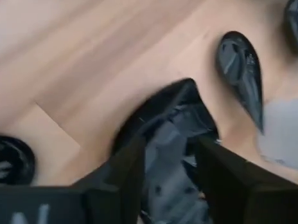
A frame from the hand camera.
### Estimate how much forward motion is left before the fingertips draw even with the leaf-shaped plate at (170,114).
3.4 cm

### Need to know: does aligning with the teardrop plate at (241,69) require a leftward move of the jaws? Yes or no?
No

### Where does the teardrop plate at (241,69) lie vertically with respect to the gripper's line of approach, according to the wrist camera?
Up by 2.5 cm

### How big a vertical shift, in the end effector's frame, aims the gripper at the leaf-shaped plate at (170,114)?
Up by 0.5 cm

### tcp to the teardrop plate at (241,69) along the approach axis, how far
9.7 cm

